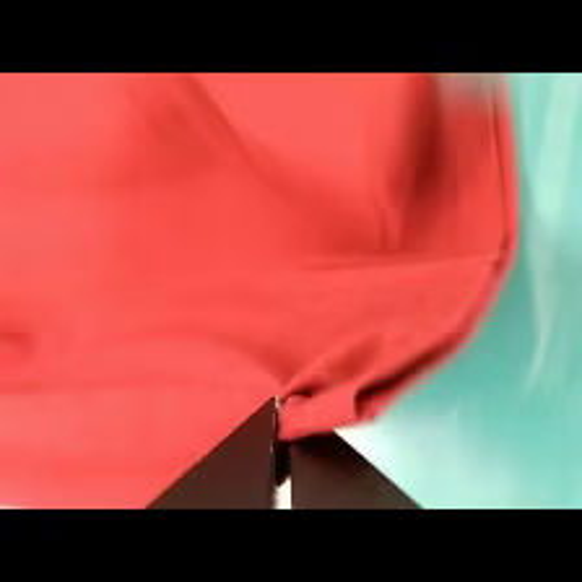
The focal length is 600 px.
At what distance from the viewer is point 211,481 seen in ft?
0.376

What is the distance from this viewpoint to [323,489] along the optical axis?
112mm

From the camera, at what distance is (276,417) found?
0.153 metres

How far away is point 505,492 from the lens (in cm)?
28.8

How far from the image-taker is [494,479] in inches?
11.36
